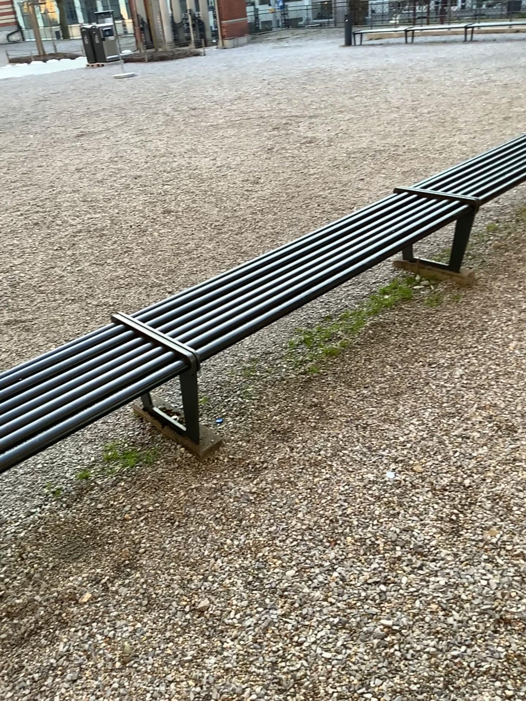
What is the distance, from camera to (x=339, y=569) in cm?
179

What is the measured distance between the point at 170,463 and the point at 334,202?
3.23 m

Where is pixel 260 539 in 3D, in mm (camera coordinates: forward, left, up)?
(1929, 5, -656)

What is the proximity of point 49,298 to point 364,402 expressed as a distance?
2.34 metres

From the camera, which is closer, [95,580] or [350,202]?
[95,580]

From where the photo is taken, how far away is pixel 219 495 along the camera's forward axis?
2.14 meters

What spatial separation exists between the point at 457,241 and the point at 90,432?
2.29 m

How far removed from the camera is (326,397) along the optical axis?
2594 mm

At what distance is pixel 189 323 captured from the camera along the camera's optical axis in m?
2.30

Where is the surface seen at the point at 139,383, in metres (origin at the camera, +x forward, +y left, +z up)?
(1.98, 0.42, -0.14)

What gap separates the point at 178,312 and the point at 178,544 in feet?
3.04

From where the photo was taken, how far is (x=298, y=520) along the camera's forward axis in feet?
6.51

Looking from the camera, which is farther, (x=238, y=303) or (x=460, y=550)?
(x=238, y=303)

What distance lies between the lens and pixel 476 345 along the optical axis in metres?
2.84

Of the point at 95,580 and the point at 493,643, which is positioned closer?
the point at 493,643

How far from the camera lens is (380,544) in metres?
1.86

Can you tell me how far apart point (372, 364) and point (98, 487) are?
53.8 inches

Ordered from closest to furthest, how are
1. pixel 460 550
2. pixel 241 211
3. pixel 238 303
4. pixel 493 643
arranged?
pixel 493 643 < pixel 460 550 < pixel 238 303 < pixel 241 211

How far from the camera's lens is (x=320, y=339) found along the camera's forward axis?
2.99 m

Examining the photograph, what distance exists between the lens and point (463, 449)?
7.26 feet

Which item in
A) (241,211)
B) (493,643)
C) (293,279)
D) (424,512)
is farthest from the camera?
(241,211)

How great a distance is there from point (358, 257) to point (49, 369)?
148 centimetres

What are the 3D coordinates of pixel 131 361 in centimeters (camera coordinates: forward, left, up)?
(211, 47, -7)
